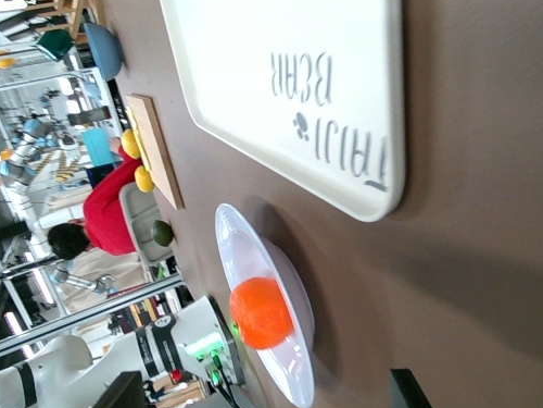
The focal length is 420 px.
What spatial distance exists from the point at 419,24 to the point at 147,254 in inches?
80.66

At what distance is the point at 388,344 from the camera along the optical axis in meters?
0.275

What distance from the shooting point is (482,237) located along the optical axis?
0.171 meters

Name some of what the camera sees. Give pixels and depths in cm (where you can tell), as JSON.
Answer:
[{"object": "plate", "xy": [236, 233]}, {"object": "orange", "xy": [261, 311], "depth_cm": 39.7}]

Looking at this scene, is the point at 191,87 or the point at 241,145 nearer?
the point at 241,145

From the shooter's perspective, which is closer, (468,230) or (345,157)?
(468,230)

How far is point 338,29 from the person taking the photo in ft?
0.708

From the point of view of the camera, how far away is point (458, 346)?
20.7cm

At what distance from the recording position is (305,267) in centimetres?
37.4

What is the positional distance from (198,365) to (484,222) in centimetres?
87.5

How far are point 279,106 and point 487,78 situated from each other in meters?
0.177

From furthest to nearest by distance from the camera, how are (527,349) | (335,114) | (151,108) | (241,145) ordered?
(151,108)
(241,145)
(335,114)
(527,349)

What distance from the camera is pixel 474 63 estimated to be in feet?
0.495

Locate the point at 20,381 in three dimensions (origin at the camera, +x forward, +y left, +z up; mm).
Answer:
(828, 491, -347)

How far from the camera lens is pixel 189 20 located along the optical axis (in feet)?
1.443

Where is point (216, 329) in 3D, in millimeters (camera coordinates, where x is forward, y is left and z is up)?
(929, 121, -278)

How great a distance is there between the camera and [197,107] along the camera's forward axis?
507 mm

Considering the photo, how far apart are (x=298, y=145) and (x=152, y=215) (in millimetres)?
1804
